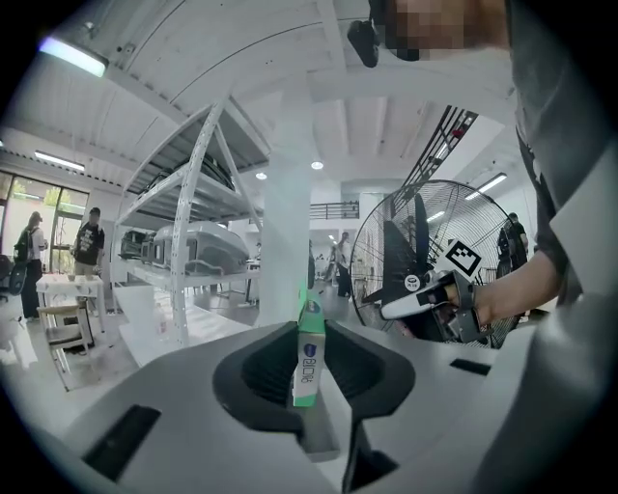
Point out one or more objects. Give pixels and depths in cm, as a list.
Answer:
- package (308, 362): 9.3 cm

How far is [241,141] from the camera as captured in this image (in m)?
0.793

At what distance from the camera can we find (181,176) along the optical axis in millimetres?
415

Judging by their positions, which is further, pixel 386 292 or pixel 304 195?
pixel 304 195

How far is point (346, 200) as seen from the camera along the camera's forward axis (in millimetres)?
5793

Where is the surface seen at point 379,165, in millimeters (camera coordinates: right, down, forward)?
(2949, -3461, 5311)

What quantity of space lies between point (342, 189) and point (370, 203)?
4.265 ft

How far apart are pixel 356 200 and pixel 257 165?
5380 millimetres

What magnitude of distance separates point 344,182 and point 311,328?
660.6cm

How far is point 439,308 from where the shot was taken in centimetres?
18.8

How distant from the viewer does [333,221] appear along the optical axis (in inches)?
226.32

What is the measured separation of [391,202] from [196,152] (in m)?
0.843

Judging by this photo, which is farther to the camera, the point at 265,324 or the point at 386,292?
the point at 265,324

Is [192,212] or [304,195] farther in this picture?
[192,212]

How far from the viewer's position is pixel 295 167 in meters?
0.816

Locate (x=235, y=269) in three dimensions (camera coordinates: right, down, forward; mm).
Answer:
(-388, 116, 705)

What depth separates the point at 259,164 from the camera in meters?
1.053

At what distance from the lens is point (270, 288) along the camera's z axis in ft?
2.542
